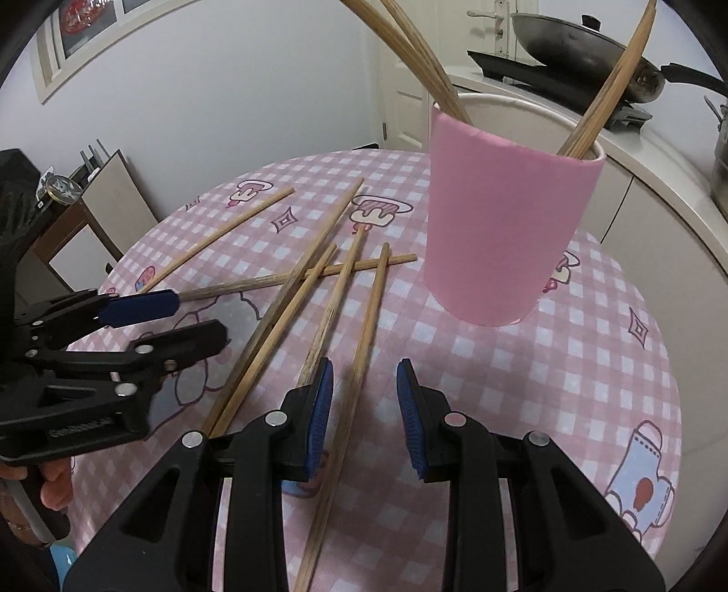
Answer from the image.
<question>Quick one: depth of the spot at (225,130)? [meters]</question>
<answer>1.120 meters</answer>
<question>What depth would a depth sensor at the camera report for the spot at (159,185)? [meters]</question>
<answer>1.111 meters</answer>
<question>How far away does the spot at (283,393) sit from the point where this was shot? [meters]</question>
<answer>0.144 meters</answer>
